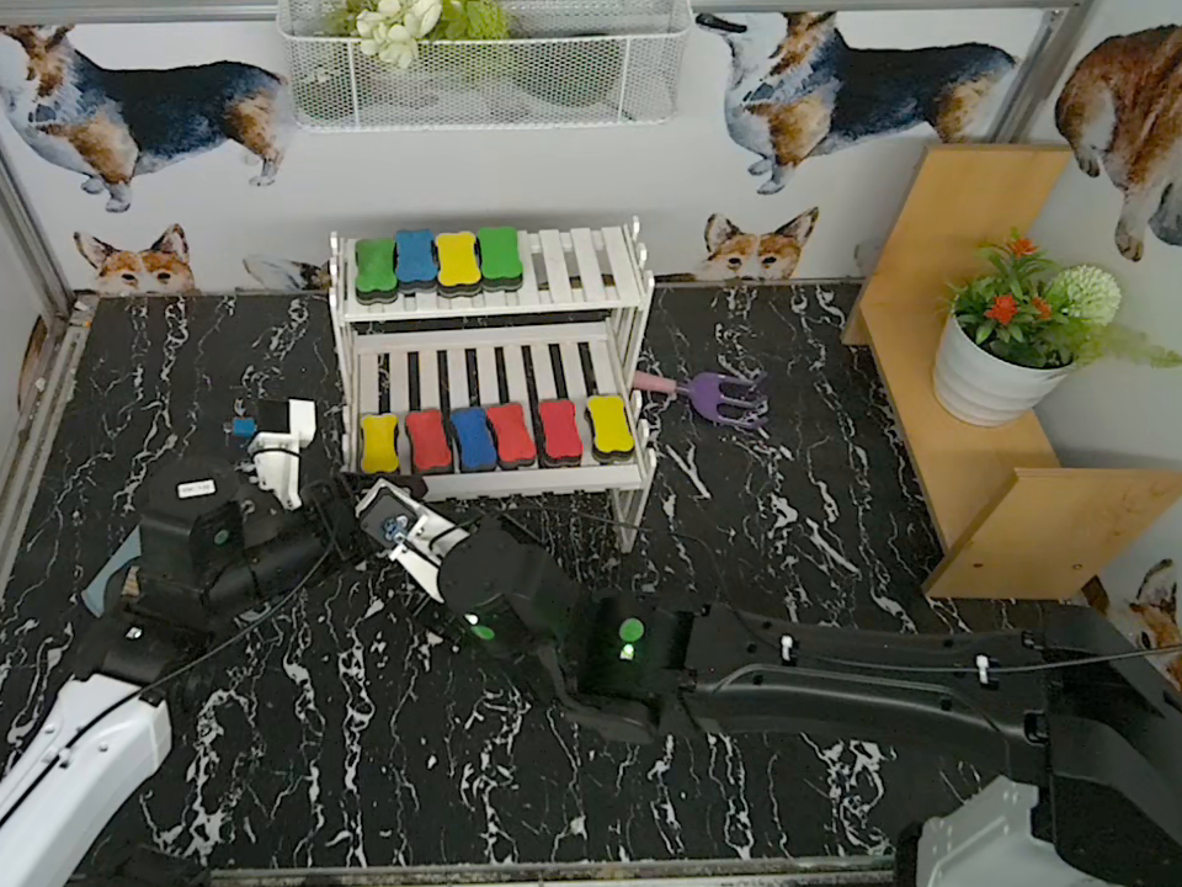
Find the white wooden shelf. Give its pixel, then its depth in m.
(579, 306), 0.849 m
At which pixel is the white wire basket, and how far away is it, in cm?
(571, 31), 95.5 cm
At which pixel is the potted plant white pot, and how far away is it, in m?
(1018, 323), 0.902 m
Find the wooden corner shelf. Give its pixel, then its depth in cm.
(1009, 521), 83.1 cm
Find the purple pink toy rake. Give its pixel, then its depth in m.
(712, 391), 1.131 m
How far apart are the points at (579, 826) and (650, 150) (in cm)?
75.0
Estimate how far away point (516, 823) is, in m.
0.82
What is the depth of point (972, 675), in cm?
46.2
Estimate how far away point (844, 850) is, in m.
0.81
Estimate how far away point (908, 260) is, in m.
1.08
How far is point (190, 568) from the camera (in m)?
0.58
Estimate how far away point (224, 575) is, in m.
0.64
